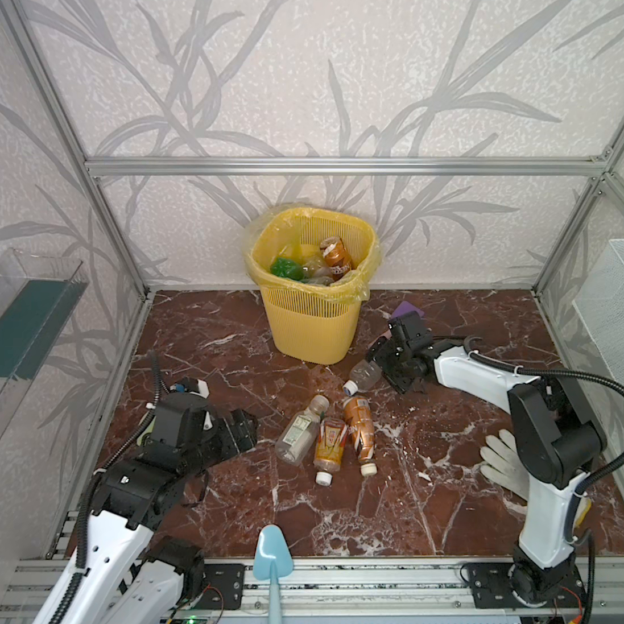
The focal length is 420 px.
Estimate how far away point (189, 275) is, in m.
1.25
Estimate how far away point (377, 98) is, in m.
0.88
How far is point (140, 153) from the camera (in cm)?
96.3
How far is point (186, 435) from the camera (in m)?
0.56
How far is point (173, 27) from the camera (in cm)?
78.0
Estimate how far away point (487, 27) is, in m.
0.79
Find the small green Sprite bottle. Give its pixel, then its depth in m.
(287, 268), 1.002 m
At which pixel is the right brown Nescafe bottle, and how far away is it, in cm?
(338, 259), 101.0 cm
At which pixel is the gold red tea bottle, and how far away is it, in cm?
(330, 439), 88.0 cm
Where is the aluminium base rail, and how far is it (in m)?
(322, 601), 0.740 m
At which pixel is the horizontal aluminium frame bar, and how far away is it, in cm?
(98, 166), 96.3 cm
